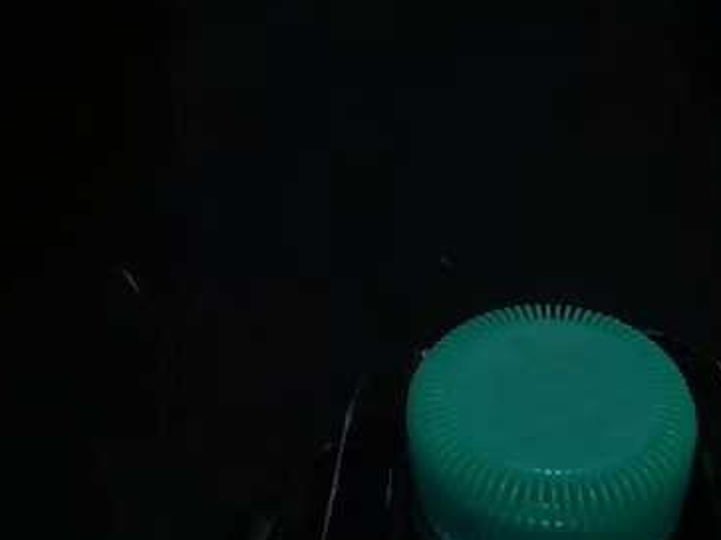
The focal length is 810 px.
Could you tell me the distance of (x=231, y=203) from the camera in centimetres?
71.6

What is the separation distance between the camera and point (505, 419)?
69 mm

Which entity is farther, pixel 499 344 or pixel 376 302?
pixel 376 302

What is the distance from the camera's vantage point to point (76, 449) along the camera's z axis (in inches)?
26.26

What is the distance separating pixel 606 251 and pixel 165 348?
387 millimetres

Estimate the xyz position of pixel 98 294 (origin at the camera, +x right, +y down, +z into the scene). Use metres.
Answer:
(-0.213, 0.020, 0.696)

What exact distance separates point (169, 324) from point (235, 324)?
0.173 ft

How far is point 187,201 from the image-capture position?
28.18 inches

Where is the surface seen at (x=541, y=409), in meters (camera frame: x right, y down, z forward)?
(0.016, 0.012, 0.070)

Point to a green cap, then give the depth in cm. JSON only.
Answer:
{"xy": [549, 437], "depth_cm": 6.7}

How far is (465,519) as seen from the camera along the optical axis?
0.222 ft

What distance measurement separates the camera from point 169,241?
70.7 centimetres

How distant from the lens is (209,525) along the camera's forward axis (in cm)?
65.2

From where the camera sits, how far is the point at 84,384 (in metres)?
0.68

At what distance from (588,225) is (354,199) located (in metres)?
0.21

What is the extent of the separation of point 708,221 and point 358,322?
33.4 cm

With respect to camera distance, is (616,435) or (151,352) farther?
(151,352)
